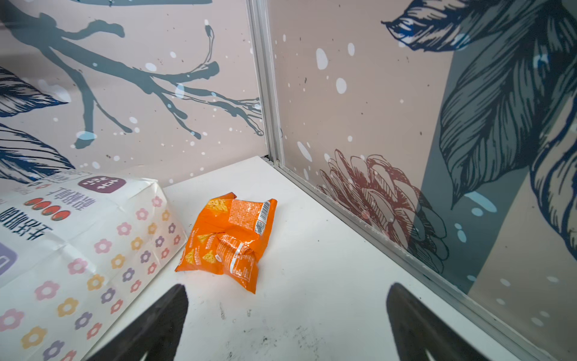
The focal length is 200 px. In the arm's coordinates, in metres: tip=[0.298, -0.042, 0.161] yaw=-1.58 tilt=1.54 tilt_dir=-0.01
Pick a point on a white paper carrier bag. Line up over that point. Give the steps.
White paper carrier bag: pixel (91, 231)
Where the gripper would land: below the image
Gap right in the image ≈ -0.208 m
Gap up in the image ≈ 0.104 m
Image right, in the arm's axes = (cos(yaw), sin(yaw)) = (cos(-1.58), sin(-1.58)) = (-0.009, -1.000)
Image up, in the arm's axes = (-sin(yaw), cos(yaw)) = (1.000, -0.009)
Move = gap right × image right + gap up × image up = -0.208 × (-0.009, -1.000) + 0.104 × (1.000, -0.009) = (0.106, 0.207) m
Target = tip + move = (0.298, -0.042) + (0.106, 0.207) = (0.404, 0.165) m
Distance to move = √(0.106² + 0.207²) = 0.233 m
Already lined up (within 0.02 m)? 0.233 ≥ 0.02, so no
